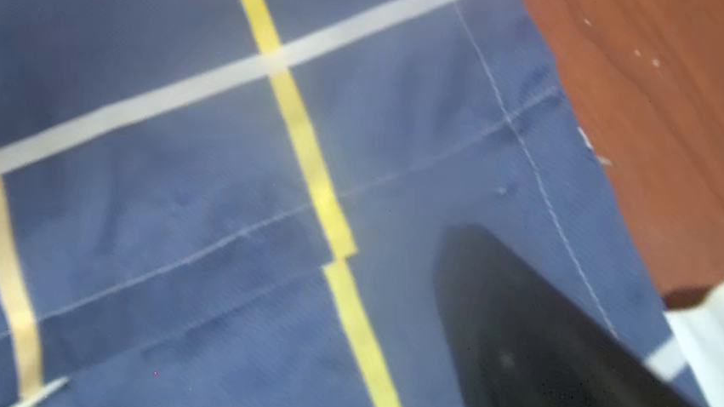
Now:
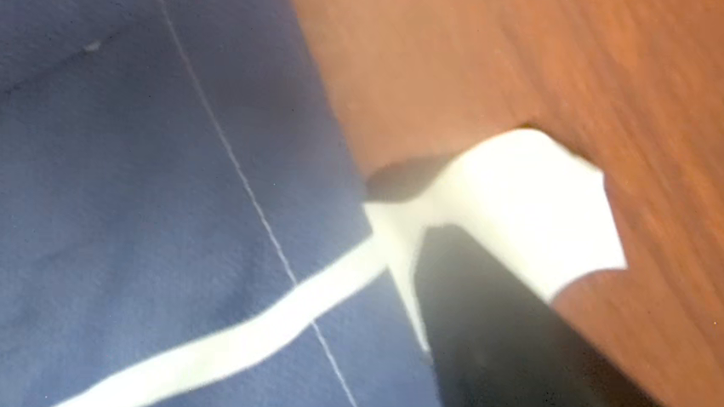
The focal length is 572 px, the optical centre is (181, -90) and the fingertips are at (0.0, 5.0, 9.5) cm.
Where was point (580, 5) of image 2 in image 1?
out of view
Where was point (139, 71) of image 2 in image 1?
[525, 211]
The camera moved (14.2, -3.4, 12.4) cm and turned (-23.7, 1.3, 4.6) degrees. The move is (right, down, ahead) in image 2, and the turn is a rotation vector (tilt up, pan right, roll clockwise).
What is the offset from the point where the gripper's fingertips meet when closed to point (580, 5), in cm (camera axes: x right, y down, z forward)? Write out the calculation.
In image 1: out of view, so can't triangulate
Estimated depth ≈ 12.8 cm
Right of the camera = (x - centre x) × depth / focal length = (580 - 181) × 12.8 / 572 = 8.9 cm
Down from the camera = (y - centre y) × depth / focal length = (5 - (-90)) × 12.8 / 572 = 2.1 cm
From the fingertips = (right, down, depth) - fingertips = (8.9, 2.1, 12.8) - (0.0, 5.0, 9.5) = (8.9, -2.9, 3.3) cm
Between the fingers? no
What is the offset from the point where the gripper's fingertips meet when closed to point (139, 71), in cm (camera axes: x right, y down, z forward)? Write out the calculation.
In image 1: (525, 211)
Lens distortion: small
Corrected for the turn = (525, 211) rotated by (23.7, -1.3, -4.6) degrees = (484, -75)
Shift in x = 484 - 139 = 345 px
Pixels from centre = 484 - 181 = 303 px
Depth = (focal length × move right - pixels from centre × move ahead) / shift = (572 × 14.2 - 303 × 12.4) / 345 = (8122.4 - 3757.2) / 345 = 4365.2 / 345 = 12.7 cm
Right of the camera ≈ -0.9 cm
Down from the camera ≈ 3.3 cm
From the fingertips = (right, down, depth) - fingertips = (-0.9, 3.3, 12.7) - (0.0, 5.0, 9.5) = (-0.9, -1.7, 3.2) cm
Between the fingers? no
